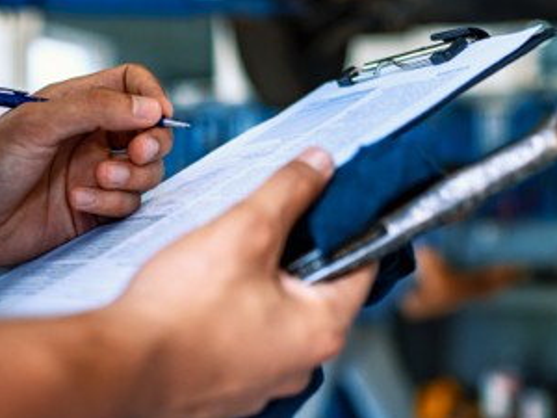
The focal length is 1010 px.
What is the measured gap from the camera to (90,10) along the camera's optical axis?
9.77 feet

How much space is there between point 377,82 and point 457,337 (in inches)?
238

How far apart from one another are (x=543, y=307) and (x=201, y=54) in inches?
111

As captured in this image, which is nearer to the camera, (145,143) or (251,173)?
(251,173)

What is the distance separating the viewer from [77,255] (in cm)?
76

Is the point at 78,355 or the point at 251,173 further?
the point at 251,173

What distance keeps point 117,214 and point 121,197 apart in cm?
1

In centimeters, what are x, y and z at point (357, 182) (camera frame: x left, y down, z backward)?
(-5, -2, -63)

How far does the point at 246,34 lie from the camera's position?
11.6 ft

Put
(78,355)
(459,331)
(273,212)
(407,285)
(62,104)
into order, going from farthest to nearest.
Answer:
(459,331)
(407,285)
(62,104)
(273,212)
(78,355)

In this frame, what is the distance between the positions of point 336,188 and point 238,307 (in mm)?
110

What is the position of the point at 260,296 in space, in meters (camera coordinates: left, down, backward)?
(0.01, 0.05, -0.57)

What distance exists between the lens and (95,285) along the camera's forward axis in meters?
0.61

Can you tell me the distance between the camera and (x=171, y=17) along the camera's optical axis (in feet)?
10.9

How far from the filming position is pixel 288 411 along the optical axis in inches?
26.4

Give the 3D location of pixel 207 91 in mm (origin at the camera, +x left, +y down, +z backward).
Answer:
(494, -818, -7179)

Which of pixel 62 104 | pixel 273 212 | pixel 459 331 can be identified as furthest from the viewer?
pixel 459 331

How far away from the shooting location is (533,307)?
19.6 ft

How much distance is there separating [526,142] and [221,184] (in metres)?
0.21

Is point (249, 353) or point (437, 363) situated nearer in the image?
point (249, 353)

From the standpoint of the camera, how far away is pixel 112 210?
35.1 inches

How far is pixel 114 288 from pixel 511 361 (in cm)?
620

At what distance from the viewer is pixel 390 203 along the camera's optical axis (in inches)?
25.7
